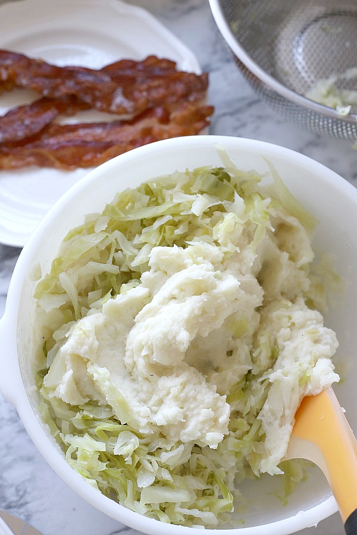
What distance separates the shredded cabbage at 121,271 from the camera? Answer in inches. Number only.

19.9

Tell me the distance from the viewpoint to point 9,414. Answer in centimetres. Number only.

55.1

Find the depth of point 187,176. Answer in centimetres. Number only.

51.1

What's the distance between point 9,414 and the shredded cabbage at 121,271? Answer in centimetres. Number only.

12.9

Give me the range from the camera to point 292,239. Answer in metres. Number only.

0.516

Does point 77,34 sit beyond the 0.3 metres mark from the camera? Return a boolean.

True

